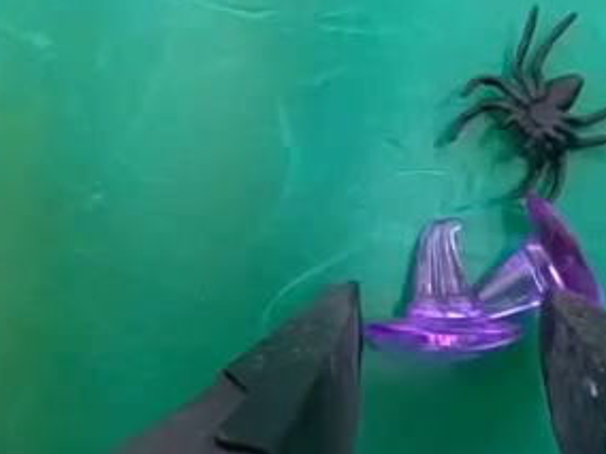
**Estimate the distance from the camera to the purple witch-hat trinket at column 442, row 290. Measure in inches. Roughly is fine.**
4 inches

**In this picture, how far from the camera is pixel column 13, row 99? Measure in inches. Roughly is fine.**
4 inches

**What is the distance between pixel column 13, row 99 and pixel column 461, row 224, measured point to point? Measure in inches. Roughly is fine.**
3 inches

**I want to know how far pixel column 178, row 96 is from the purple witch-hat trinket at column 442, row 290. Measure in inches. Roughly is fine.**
2 inches

